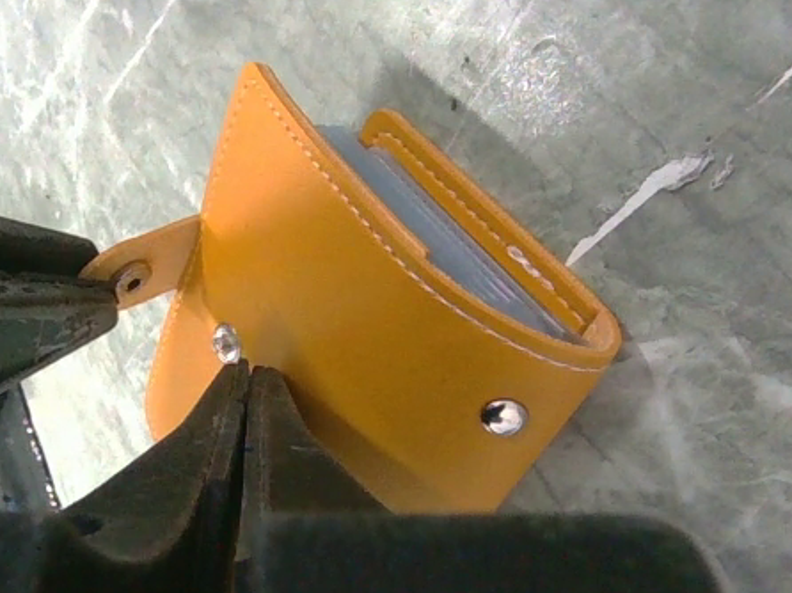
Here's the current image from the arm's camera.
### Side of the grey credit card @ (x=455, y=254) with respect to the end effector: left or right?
Right

